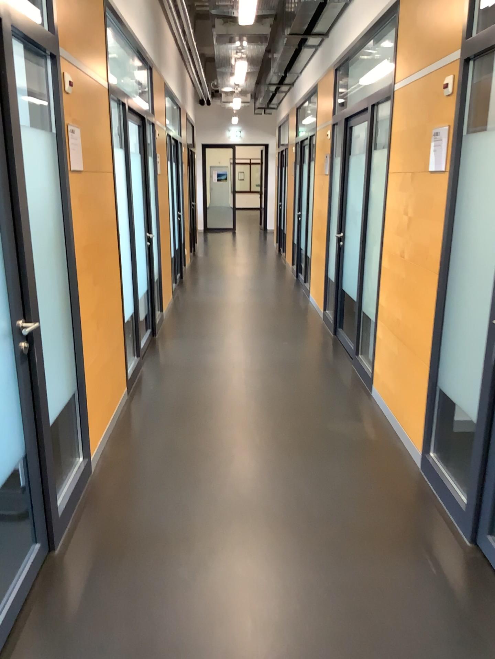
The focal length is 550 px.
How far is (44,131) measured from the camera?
238cm

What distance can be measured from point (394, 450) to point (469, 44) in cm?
215

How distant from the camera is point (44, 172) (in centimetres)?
235

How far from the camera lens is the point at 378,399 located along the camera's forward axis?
12.6 ft

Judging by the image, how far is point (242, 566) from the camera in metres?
2.24

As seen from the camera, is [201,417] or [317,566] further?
[201,417]

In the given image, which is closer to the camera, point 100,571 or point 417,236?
point 100,571

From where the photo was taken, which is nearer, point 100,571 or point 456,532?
point 100,571

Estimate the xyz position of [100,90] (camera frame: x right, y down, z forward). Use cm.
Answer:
(-84, -134, 314)

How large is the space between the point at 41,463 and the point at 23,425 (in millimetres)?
190

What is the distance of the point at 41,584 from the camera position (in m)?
2.14

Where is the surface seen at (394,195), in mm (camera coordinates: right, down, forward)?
(886, -759, 3262)

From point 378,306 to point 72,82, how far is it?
2.30 metres

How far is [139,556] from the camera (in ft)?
7.57

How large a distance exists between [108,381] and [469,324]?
2.06 meters

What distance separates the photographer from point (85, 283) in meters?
3.02

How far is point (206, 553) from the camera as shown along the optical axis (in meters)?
2.32

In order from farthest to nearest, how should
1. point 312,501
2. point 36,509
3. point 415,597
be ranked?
point 312,501 → point 36,509 → point 415,597

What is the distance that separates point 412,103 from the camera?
3.00m

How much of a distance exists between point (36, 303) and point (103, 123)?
1.53m

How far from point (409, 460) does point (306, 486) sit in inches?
26.4

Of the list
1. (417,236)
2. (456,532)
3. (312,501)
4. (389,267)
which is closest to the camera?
(456,532)

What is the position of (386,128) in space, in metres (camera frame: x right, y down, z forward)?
(0.92, -1.28, 3.59)
